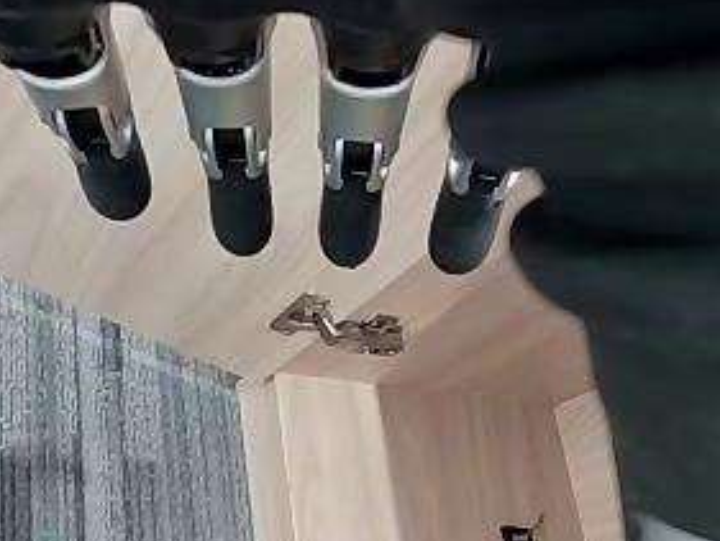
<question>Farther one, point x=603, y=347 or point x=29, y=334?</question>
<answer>point x=29, y=334</answer>
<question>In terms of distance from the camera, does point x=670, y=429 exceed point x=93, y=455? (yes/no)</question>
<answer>no</answer>
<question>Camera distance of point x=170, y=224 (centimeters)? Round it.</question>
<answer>about 52 centimetres</answer>
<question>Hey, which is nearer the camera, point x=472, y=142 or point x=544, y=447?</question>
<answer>point x=472, y=142</answer>
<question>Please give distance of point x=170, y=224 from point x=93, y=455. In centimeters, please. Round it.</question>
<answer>about 21 centimetres</answer>
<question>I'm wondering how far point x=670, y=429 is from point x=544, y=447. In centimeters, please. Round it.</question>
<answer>about 77 centimetres</answer>
